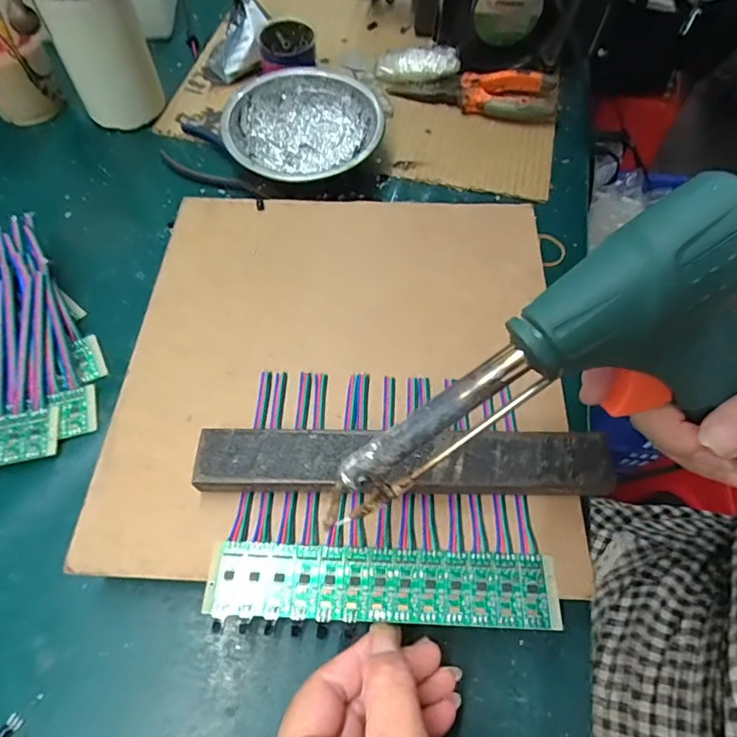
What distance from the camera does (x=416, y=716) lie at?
18.4cm

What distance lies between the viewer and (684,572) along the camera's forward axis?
0.315 meters

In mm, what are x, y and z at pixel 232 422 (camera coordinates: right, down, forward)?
(-76, 30, 276)

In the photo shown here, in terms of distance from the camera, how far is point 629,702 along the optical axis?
0.881 ft

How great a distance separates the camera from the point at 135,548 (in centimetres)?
24.3

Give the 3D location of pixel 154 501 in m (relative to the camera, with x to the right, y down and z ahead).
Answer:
(-0.111, 0.069, 0.256)

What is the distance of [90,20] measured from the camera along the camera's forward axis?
14.47 inches

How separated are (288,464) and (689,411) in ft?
0.601

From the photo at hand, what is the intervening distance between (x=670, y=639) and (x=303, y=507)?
0.228 metres

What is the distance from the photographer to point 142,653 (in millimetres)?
252

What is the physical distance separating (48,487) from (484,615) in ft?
0.835

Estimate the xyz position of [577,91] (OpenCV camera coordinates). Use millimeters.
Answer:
(221, -293, 524)

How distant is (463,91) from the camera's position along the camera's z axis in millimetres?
460

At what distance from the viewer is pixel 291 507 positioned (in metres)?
0.252

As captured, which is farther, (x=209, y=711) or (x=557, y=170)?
(x=557, y=170)

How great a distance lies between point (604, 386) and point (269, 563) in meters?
0.173

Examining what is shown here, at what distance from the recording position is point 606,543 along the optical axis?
1.246 feet

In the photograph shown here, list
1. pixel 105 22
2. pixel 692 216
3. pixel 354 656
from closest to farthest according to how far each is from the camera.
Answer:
pixel 692 216, pixel 354 656, pixel 105 22

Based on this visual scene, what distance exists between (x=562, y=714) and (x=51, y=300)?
38.5 centimetres

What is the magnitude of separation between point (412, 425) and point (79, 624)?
212 mm

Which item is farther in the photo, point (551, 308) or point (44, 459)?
point (44, 459)

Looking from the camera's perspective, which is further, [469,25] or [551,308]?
[469,25]

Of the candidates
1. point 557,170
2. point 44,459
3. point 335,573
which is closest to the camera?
point 335,573
